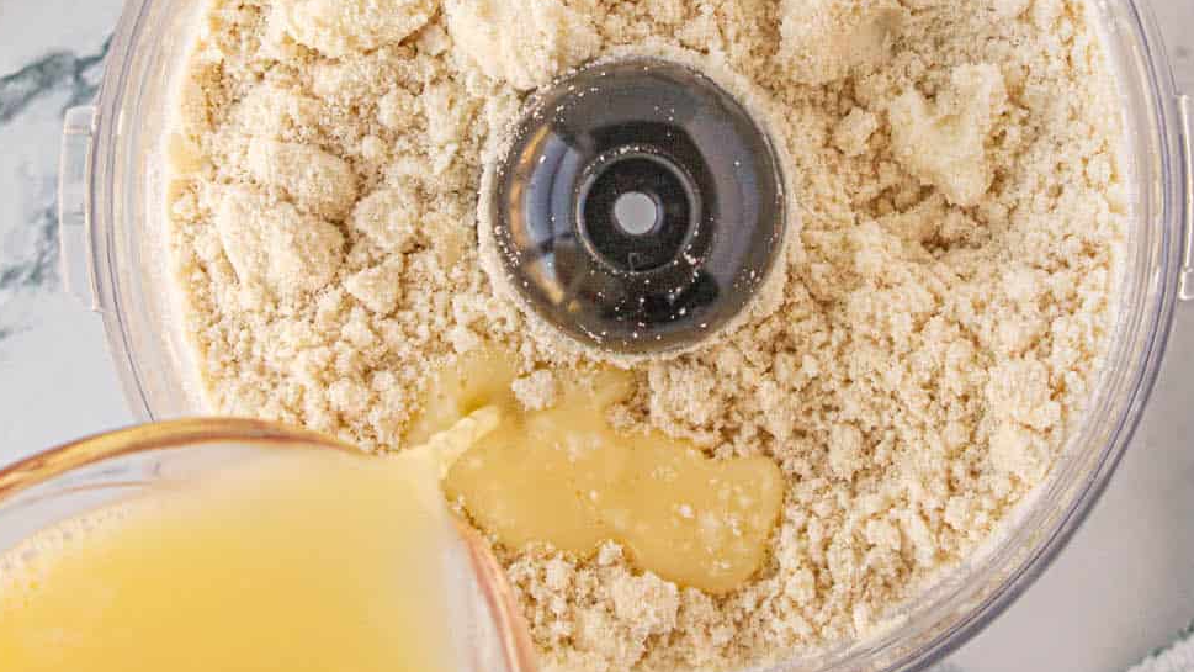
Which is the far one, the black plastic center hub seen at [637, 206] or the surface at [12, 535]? The black plastic center hub seen at [637, 206]
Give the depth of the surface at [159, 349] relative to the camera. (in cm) 42.8 cm
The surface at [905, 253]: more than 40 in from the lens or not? No
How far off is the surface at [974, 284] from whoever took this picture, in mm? 416 mm
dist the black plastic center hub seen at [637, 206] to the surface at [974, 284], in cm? 5.1 cm
